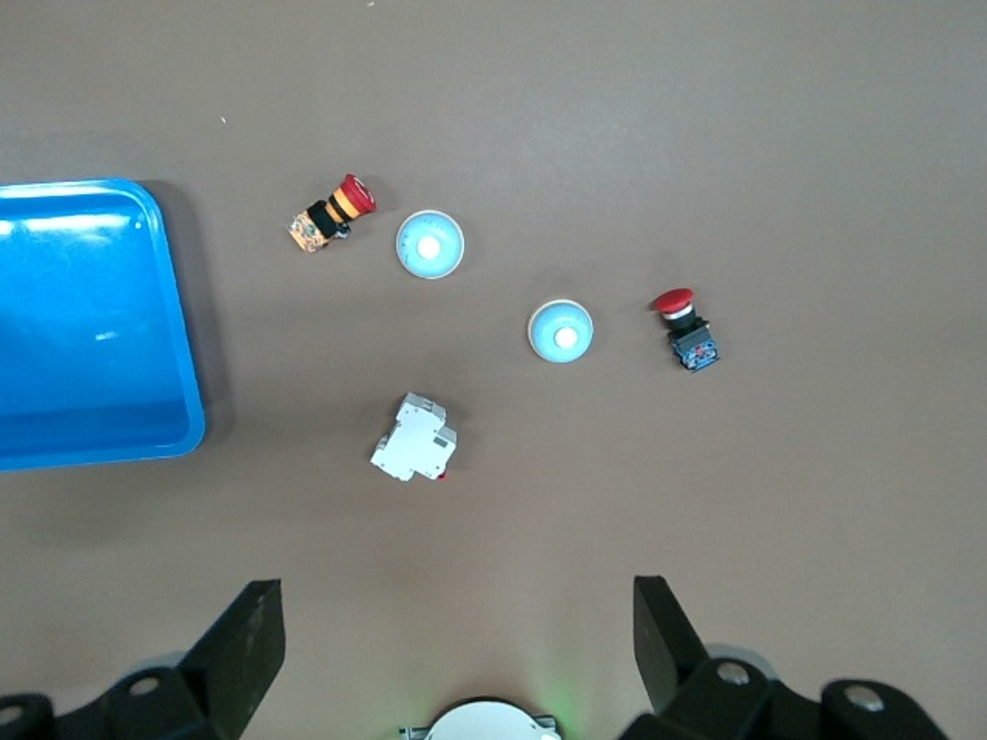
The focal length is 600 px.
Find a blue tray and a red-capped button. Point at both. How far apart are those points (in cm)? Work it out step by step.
Blue tray: at (97, 373), depth ≈ 59.2 cm
Red-capped button: at (676, 299), depth ≈ 57.3 cm
Difference across the image ≈ 57.6 cm
Depth difference = 59.2 − 57.3 = 1.9 cm
Distance = √(difference across the image² + depth difference²) = √(57.6² + 1.9²) = 57.6 cm
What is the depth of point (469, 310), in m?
0.594
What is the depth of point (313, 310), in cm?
58.7
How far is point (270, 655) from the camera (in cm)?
14.2
